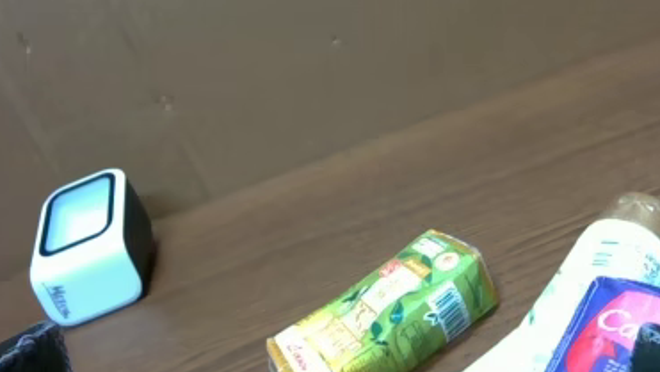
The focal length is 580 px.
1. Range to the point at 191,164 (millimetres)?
approx. 655 millimetres
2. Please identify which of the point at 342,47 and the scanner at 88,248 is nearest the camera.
the scanner at 88,248
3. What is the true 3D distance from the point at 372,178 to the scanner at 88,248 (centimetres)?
approx. 26.4 centimetres
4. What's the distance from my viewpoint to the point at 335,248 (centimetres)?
approx. 48.2 centimetres
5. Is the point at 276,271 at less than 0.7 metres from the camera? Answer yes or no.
yes
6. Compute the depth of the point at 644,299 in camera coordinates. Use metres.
approx. 0.206 metres
